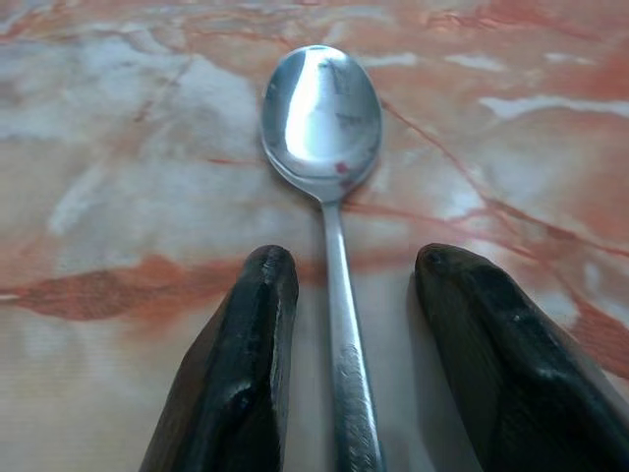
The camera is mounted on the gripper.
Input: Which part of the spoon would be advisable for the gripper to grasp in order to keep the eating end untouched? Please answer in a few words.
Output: The slender handle.
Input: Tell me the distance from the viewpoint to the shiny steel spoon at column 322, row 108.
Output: about 0.141m
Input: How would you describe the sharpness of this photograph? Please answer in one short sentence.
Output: The photograph is somewhat soft and lacks fine detail.
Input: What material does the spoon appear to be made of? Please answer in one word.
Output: Metal
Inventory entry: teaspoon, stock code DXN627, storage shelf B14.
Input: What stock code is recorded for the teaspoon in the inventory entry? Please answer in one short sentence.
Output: The recorded stock code is DXN627.
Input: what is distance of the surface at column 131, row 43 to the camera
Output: about 0.192m
